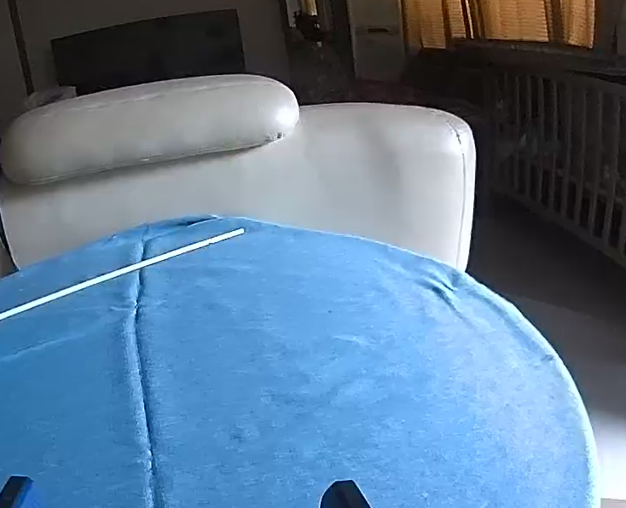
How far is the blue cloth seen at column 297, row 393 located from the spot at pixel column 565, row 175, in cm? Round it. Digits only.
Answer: 206
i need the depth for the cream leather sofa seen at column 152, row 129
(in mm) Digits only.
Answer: 834
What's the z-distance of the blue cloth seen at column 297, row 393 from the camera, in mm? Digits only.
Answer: 485
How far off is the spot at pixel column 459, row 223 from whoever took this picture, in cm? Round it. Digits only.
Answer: 106
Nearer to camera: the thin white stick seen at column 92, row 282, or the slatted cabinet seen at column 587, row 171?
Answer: thin white stick
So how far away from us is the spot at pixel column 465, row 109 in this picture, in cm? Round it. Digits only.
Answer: 295
